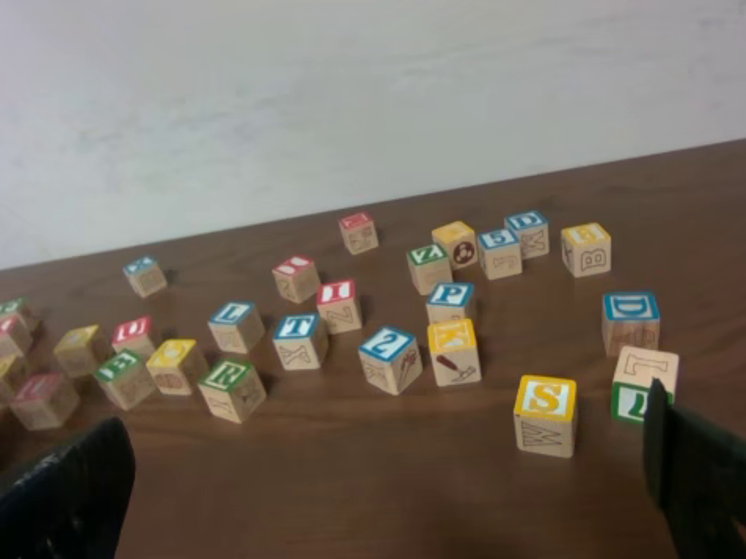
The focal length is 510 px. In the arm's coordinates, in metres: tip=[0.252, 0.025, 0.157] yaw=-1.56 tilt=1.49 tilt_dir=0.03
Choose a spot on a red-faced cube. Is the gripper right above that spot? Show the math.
Red-faced cube: at (340, 308)
Spot straight below the gripper: below the picture
Error right in the picture: about -0.065 m
Error up in the picture: about 0.273 m
Picture right, in the arm's axes = (cos(yaw), sin(yaw)) = (cos(-1.56), sin(-1.56)) = (0.011, -1.000)
Picture up, in the arm's axes = (-sin(yaw), cos(yaw)) = (1.000, 0.011)
Move = error right * picture right + error up * picture up = -0.065 * (0.011, -1.000) + 0.273 * (1.000, 0.011) = (0.272, 0.068) m
Goal = tip + move = (0.252, 0.025) + (0.272, 0.068) = (0.524, 0.093) m
Length of the move = sqrt(0.272^2 + 0.068^2) = 0.280 m
Lined up (within 0.02 m)? 0.280 >= 0.02, so no
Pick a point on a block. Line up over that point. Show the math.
Block: at (545, 412)
Spot straight below the gripper: below the picture
Error right in the picture: about 0.058 m
Error up in the picture: about 0.133 m
Picture right, in the arm's axes = (cos(yaw), sin(yaw)) = (cos(-1.56), sin(-1.56)) = (0.011, -1.000)
Picture up, in the arm's axes = (-sin(yaw), cos(yaw)) = (1.000, 0.011)
Move = error right * picture right + error up * picture up = 0.058 * (0.011, -1.000) + 0.133 * (1.000, 0.011) = (0.134, -0.057) m
Goal = tip + move = (0.252, 0.025) + (0.134, -0.057) = (0.386, -0.032) m
Length of the move = sqrt(0.134^2 + (-0.057)^2) = 0.146 m
Lined up to begin with (within 0.02 m)? 0.146 >= 0.02, so no
